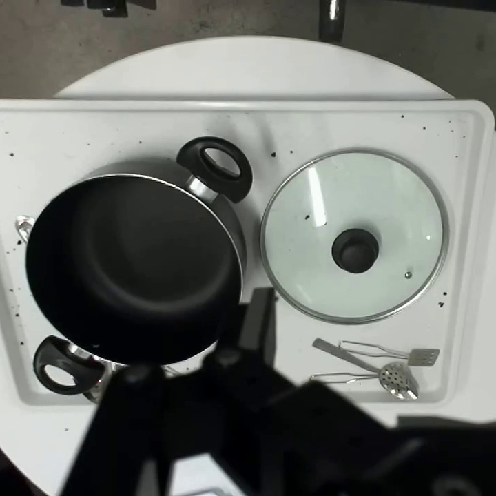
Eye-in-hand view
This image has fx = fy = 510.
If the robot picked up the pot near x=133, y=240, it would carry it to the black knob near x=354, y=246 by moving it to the right in the frame.
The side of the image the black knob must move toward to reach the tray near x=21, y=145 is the left.
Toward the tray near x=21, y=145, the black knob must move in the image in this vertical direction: up.
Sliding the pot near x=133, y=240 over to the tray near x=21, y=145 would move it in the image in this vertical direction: up.
